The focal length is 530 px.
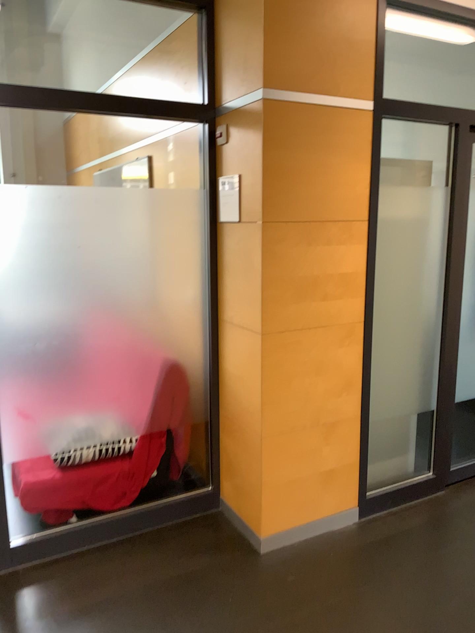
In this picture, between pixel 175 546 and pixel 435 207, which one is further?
pixel 435 207

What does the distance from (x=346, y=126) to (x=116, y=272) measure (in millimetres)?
1268

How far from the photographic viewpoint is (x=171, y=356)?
272 centimetres

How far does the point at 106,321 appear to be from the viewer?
2.52 metres

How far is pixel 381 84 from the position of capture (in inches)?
99.5

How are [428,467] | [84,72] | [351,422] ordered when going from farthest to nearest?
[84,72]
[428,467]
[351,422]

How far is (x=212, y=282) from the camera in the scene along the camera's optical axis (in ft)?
9.03

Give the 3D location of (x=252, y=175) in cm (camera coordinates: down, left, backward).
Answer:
(-59, -7, -232)

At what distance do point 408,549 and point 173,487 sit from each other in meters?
1.25

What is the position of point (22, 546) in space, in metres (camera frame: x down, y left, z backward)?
(1.11, 1.00, -2.45)

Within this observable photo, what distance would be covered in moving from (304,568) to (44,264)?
181 centimetres

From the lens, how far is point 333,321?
2.55 meters

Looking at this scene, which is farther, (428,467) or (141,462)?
(428,467)

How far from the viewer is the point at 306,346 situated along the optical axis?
2490 mm

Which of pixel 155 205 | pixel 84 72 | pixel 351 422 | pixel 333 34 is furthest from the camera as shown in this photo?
pixel 84 72

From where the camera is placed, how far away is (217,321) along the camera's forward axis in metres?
2.77

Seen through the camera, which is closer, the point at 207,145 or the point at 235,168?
the point at 235,168

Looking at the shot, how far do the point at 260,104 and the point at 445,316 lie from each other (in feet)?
5.04

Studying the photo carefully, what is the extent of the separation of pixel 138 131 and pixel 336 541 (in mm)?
2902

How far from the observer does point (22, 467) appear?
2.51 meters

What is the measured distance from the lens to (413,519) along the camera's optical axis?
2.80 meters

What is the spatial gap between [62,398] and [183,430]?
0.71 metres

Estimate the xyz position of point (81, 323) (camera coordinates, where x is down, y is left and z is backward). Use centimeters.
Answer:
(7, 72, -246)
